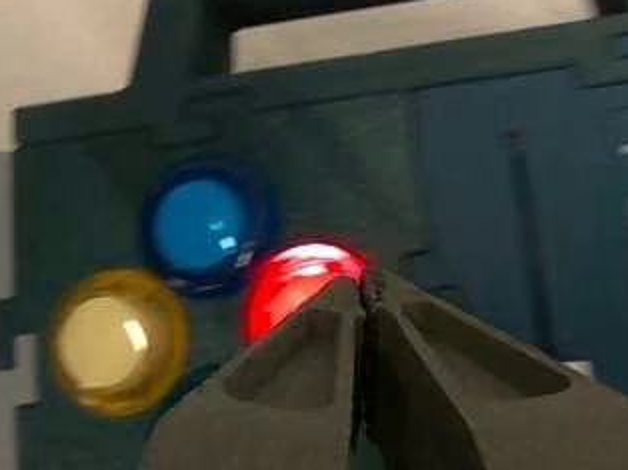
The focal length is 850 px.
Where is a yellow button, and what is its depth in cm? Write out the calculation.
Pixel: (121, 323)
Edges: (118, 271), (118, 415)
Apparent size = 415 − 271 = 144 px
True size ≈ 3.2 cm
Depth = focal length × true size ÷ apparent size = 850 × 3.2 ÷ 144 = 18.9 cm
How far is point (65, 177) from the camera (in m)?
0.205
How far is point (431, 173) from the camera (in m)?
0.189
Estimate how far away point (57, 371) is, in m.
0.191
